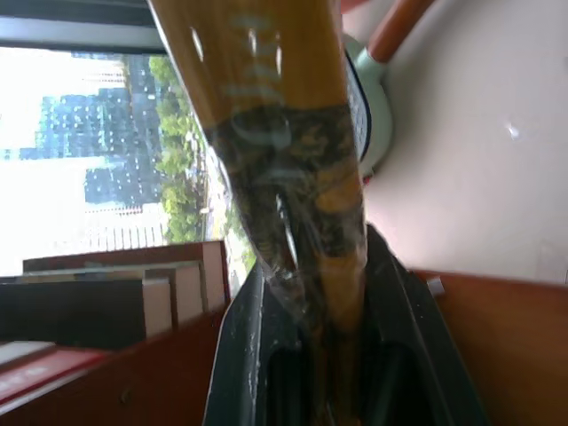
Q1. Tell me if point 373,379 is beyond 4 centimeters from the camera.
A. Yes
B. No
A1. A.

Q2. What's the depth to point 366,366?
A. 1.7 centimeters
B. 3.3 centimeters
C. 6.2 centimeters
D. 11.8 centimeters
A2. C.

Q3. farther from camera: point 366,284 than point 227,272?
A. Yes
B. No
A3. B.

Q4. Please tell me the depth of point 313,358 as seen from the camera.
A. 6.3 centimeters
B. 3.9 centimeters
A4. A.

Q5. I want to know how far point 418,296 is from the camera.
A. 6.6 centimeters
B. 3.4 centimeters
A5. A.

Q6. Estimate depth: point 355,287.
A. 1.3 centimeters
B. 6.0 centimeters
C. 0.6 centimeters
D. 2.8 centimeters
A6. B.

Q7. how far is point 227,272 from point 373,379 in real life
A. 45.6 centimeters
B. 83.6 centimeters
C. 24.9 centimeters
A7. C.

